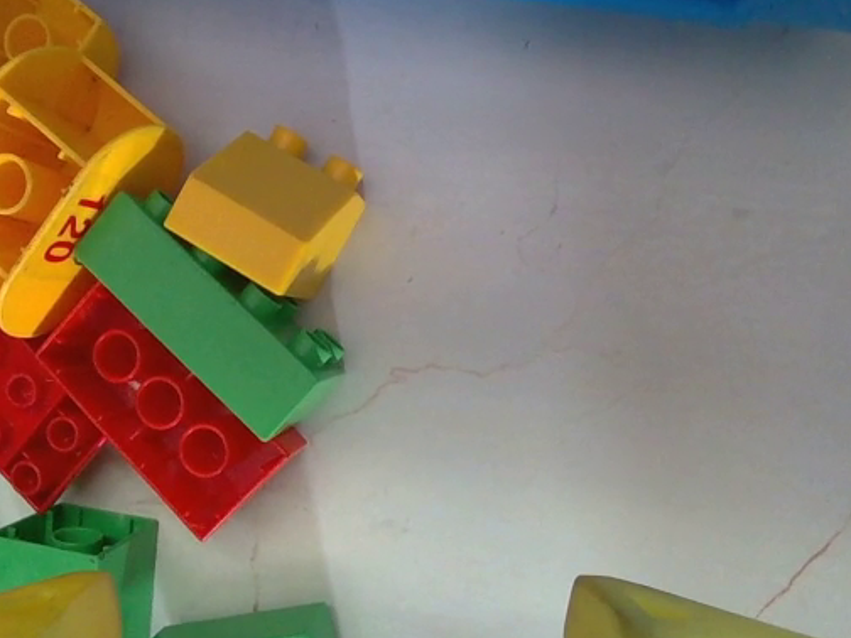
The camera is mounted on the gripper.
Prompt: Someone told to hand over the right one of the yellow brick at (276, 216) and the green cube at (70, 547), as seen in this photo, gives the yellow brick at (276, 216). Was that wrong?
Response: no

Prompt: If objects are stored in an array ordered by image column, with index 0 at the left, which gets index 0: the green cube at (70, 547) or the yellow brick at (276, 216)?
Response: the green cube

